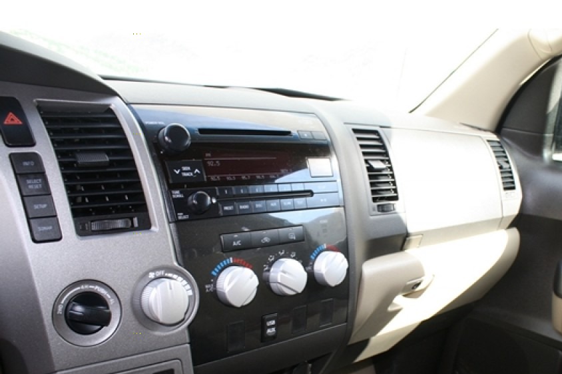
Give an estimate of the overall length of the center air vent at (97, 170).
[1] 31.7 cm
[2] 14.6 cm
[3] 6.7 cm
[2] 14.6 cm
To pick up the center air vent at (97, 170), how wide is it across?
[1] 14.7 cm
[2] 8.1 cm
[2] 8.1 cm
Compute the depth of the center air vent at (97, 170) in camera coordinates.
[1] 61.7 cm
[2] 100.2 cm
[2] 100.2 cm
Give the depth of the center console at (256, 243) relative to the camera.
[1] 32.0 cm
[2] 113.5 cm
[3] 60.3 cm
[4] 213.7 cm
[2] 113.5 cm
